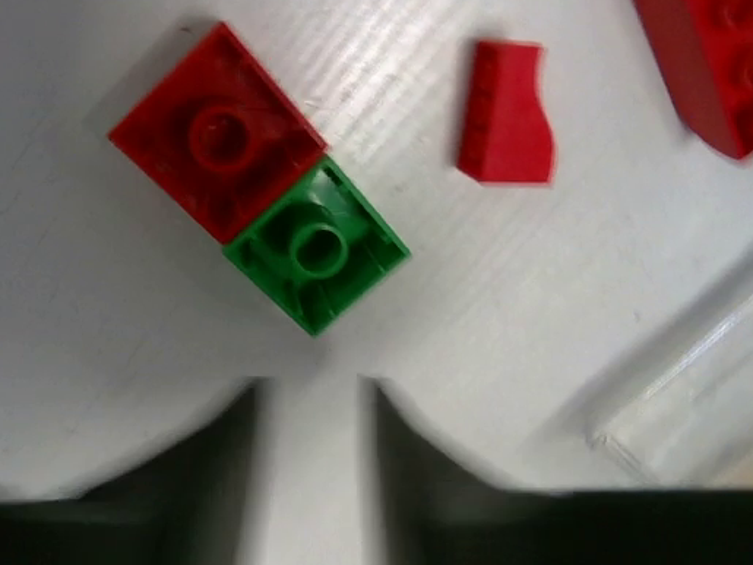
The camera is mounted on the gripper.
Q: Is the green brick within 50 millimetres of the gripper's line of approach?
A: Yes.
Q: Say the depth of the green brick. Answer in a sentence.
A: Seen from the camera, the green brick lies at a depth of 135 millimetres.
